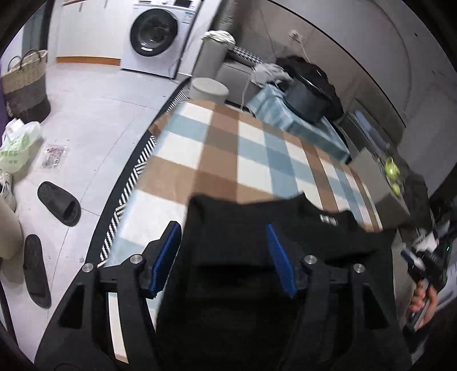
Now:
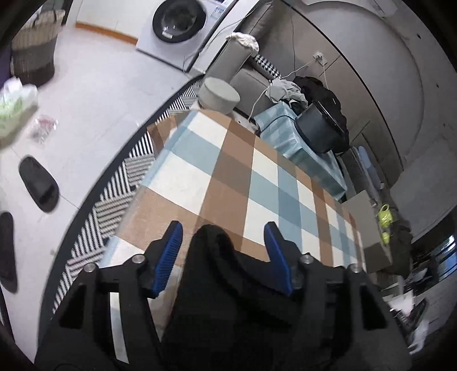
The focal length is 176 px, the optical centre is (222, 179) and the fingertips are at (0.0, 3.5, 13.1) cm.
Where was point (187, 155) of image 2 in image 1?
[181, 132]
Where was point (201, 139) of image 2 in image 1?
[190, 120]
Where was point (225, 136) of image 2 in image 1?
[211, 115]
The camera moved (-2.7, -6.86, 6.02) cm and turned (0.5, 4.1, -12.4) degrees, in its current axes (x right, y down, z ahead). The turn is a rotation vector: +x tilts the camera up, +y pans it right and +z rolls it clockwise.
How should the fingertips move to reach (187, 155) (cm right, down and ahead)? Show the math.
In image 1: (181, 132)
Lens distortion: too large to triangulate
Depth ≈ 25.8 cm
Right of the camera ≈ -5.3 cm
Down from the camera ≈ -3.6 cm
From the fingertips = (right, down, depth) - fingertips = (-5.3, -3.6, 25.8) - (0.0, 3.5, 13.1) = (-5.3, -7.1, 12.7) cm
Is that point where the fingertips would close? no
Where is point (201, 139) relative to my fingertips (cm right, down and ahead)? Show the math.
In image 1: (190, 120)
Lens distortion: too large to triangulate
Depth ≈ 29.5 cm
Right of the camera ≈ -3.7 cm
Down from the camera ≈ -6.9 cm
From the fingertips = (right, down, depth) - fingertips = (-3.7, -6.9, 29.5) - (0.0, 3.5, 13.1) = (-3.7, -10.4, 16.4) cm
Is that point where the fingertips would close? no
